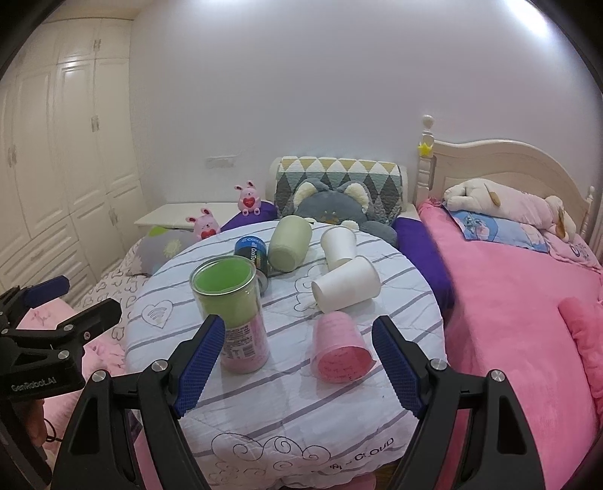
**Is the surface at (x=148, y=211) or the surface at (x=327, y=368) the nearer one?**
surface at (x=327, y=368)

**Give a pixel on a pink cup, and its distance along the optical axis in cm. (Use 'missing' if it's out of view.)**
(x=339, y=346), 21.8 centimetres

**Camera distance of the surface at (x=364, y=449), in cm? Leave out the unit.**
17.4

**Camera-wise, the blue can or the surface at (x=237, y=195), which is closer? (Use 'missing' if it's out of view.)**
blue can

